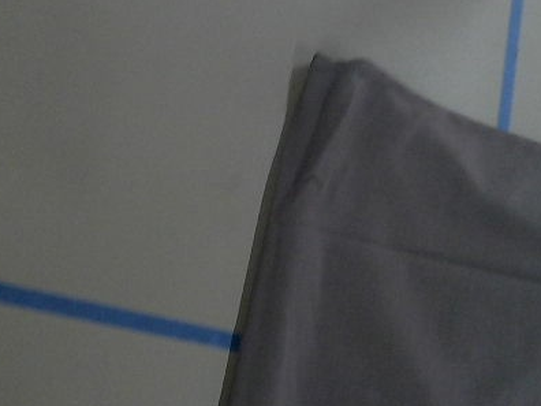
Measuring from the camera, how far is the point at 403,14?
1.361 feet

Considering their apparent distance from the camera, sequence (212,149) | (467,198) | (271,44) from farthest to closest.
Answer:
(467,198)
(271,44)
(212,149)

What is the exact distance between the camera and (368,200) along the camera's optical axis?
1.253ft

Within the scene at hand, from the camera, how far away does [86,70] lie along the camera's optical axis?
1.119 feet

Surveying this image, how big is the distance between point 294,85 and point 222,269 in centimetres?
11.9

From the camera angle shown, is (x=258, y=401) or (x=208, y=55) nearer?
(x=258, y=401)

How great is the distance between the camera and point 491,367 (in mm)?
391

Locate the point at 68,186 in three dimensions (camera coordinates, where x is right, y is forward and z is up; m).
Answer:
(-0.102, 0.328, 0.008)

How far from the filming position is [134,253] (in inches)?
13.11

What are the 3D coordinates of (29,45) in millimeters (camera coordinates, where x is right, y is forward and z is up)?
(-123, 334, 80)

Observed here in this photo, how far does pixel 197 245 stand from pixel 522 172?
0.754ft

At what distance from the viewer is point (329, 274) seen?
0.36m

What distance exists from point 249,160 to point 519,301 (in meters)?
0.20

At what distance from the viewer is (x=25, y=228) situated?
12.53 inches

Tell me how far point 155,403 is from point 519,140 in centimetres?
29.1

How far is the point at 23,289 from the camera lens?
313 millimetres

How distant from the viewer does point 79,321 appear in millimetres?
319

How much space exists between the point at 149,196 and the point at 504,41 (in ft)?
0.89

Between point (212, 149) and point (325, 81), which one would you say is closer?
point (212, 149)

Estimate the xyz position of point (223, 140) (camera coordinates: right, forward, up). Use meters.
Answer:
(-0.026, 0.360, 0.035)

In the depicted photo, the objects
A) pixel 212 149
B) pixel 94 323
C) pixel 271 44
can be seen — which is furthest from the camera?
pixel 271 44

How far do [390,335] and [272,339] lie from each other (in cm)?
7.4

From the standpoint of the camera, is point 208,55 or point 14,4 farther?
point 208,55
